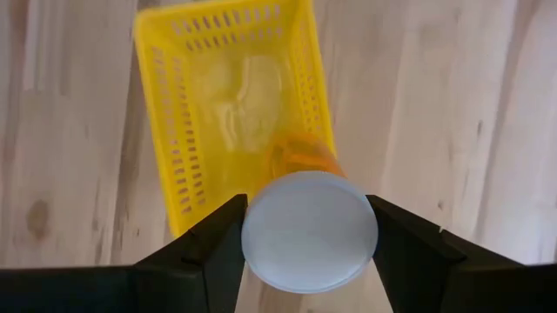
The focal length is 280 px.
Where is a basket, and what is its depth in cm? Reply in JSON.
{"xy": [229, 56], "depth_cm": 22.4}
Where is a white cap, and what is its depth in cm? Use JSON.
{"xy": [310, 229], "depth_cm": 7.9}
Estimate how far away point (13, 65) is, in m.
0.229
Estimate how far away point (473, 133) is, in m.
0.228
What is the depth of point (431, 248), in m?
0.065
